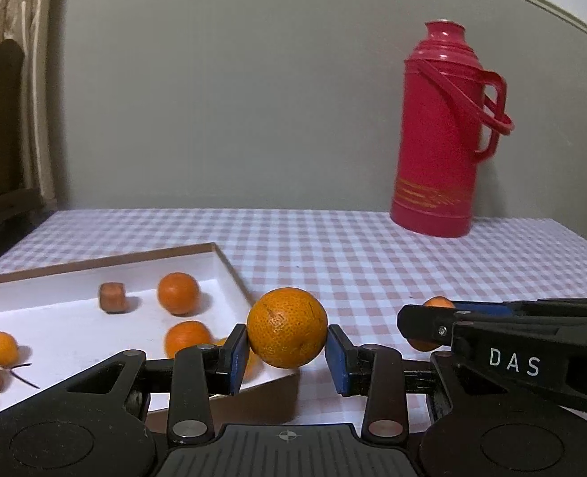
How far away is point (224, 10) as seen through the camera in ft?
1.66

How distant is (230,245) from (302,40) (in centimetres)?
39.2

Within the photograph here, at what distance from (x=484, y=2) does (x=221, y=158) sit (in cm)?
65.9

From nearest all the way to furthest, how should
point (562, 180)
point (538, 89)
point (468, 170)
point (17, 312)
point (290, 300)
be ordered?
1. point (290, 300)
2. point (17, 312)
3. point (468, 170)
4. point (538, 89)
5. point (562, 180)

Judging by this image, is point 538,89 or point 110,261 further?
point 538,89

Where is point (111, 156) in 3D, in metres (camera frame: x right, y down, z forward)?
(-0.371, -0.172, 0.599)

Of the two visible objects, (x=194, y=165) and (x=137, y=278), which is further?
(x=194, y=165)

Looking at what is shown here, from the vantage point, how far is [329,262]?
1.388 feet

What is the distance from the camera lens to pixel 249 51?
0.54m

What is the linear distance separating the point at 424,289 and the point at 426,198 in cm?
20.1

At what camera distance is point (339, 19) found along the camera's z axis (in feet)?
1.70

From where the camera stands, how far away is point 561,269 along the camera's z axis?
0.41 metres

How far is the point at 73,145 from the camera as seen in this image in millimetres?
585

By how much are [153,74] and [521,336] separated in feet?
2.19

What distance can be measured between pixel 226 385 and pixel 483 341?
91mm

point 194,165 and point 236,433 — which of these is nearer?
point 236,433

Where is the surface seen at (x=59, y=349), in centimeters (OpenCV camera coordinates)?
(-20.7, 9.6, 23.1)

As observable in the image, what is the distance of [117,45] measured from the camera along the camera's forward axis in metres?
0.52

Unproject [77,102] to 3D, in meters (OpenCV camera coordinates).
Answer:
(-0.450, -0.290, 0.552)

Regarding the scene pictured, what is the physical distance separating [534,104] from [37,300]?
94.3 cm

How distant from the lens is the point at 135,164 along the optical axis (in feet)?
2.00

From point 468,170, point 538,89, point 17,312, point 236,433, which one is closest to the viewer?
point 236,433

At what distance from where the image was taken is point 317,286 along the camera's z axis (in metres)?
0.37
